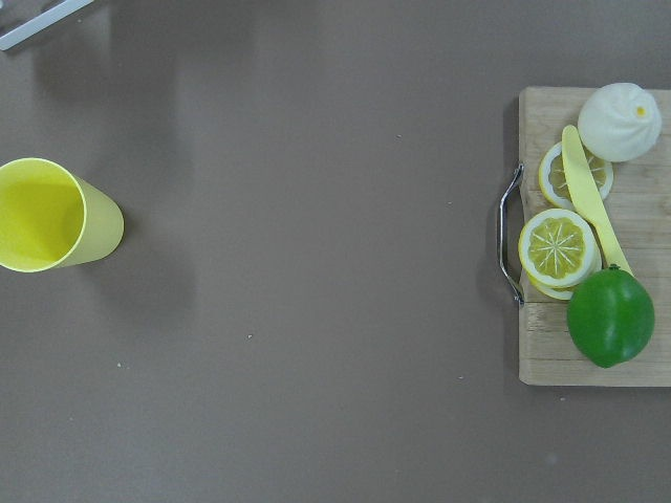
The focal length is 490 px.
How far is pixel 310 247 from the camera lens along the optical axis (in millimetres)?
402

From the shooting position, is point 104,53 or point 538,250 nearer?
point 538,250

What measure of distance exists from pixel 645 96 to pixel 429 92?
159mm

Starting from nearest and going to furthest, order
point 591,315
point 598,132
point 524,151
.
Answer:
point 591,315 < point 598,132 < point 524,151

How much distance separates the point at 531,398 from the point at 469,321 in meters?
0.080

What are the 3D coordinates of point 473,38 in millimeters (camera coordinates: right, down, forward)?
(115, -182, 410)

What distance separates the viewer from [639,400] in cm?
39.5

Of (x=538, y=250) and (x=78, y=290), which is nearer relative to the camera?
(x=538, y=250)

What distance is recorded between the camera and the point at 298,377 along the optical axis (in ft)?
1.303

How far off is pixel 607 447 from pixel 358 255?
255 mm

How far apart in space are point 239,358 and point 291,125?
7.79 inches

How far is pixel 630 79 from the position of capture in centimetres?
40.8

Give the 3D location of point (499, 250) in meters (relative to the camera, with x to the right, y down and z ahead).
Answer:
(0.133, -0.003, 0.398)

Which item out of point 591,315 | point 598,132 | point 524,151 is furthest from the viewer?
point 524,151

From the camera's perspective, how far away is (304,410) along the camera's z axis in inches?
15.59

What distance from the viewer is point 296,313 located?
0.400 metres

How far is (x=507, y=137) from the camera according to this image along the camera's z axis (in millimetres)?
406

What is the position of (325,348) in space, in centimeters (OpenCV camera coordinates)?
(-0.9, 7.7, 39.8)

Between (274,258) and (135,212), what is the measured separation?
121 millimetres

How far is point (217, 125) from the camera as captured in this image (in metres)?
0.407

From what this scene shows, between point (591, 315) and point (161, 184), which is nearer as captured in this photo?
point (591, 315)

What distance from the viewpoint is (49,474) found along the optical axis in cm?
39.4

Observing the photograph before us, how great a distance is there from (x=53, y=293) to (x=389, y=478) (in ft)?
1.026
